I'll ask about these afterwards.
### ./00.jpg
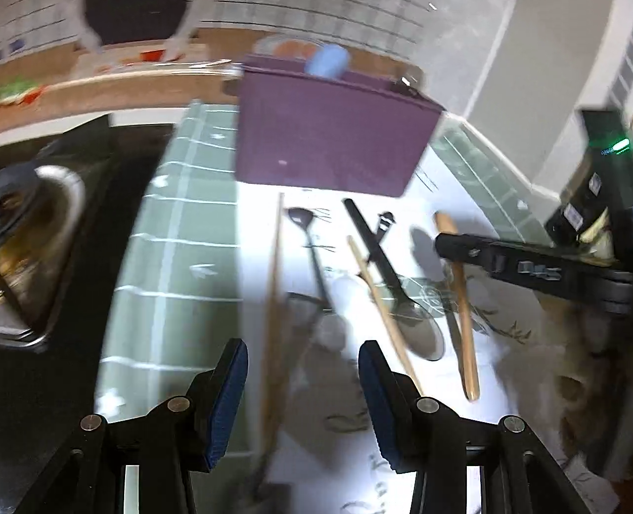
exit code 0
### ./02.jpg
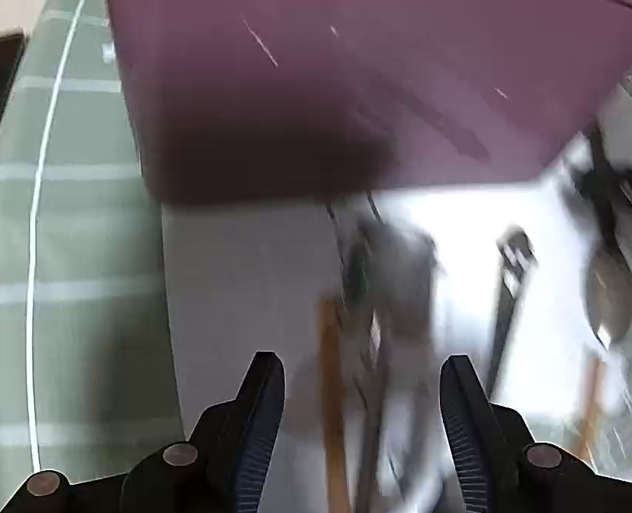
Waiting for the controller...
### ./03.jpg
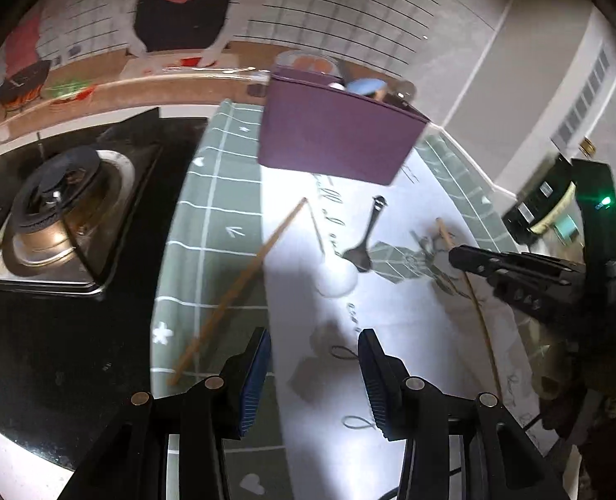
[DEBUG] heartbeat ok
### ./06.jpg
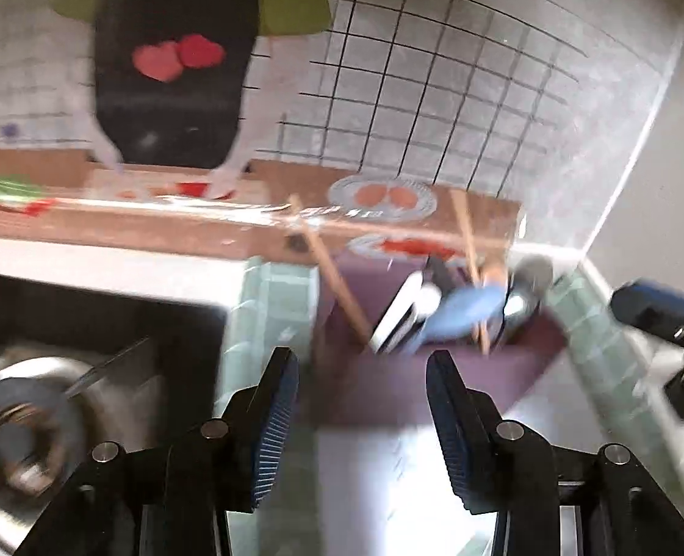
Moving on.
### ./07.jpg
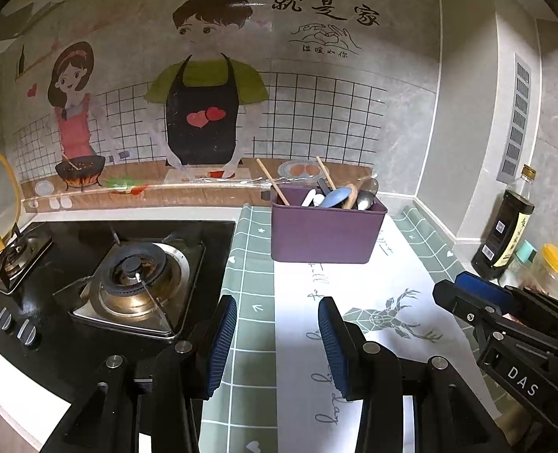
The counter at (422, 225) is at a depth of 0.498 m.
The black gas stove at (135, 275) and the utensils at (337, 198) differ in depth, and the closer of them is the black gas stove.
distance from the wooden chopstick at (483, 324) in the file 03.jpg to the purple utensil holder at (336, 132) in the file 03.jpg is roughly 0.263 m
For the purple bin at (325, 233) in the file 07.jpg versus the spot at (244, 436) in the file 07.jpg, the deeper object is the purple bin at (325, 233) in the file 07.jpg.
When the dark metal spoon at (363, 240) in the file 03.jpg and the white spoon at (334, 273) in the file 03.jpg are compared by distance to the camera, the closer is the white spoon.
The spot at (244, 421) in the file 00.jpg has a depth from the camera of 0.137 m.
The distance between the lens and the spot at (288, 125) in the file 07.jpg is 0.480 m.
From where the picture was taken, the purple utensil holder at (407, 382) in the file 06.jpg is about 0.243 m away.
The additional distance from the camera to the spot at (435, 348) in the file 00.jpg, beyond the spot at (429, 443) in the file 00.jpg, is 0.135 m.
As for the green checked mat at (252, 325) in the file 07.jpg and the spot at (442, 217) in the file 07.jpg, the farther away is the spot at (442, 217) in the file 07.jpg.
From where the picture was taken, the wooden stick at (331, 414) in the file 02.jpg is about 0.145 m away.
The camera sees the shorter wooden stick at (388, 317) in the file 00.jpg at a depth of 0.205 m.
